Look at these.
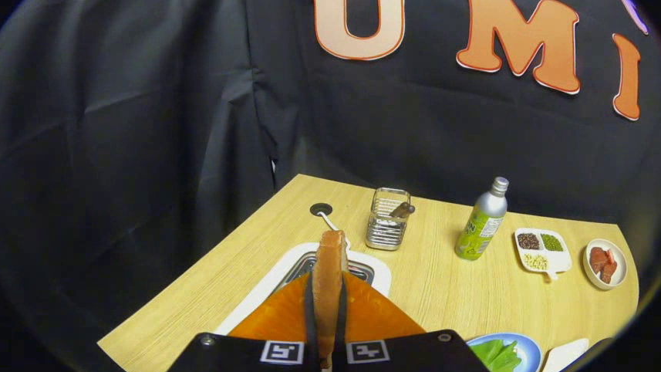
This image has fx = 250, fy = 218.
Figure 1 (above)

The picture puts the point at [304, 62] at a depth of 74.0 centimetres.
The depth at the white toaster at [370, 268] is 23.7 centimetres.
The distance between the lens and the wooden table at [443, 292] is 36.9 centimetres.
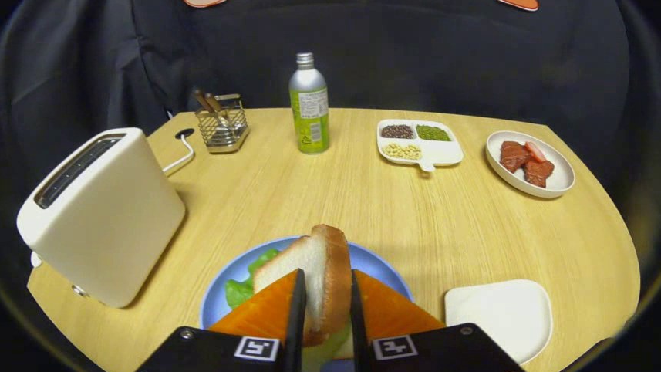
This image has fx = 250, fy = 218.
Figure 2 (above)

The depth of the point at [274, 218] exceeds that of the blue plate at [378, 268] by 9.7 centimetres.
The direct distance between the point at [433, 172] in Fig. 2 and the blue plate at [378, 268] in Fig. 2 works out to 23.8 centimetres.
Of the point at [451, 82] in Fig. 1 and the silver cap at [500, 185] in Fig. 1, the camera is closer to the silver cap at [500, 185] in Fig. 1.
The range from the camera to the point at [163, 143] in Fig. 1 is 55.8 centimetres.
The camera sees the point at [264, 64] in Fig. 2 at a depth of 65.6 centimetres.
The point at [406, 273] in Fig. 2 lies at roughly 25.8 centimetres from the camera.
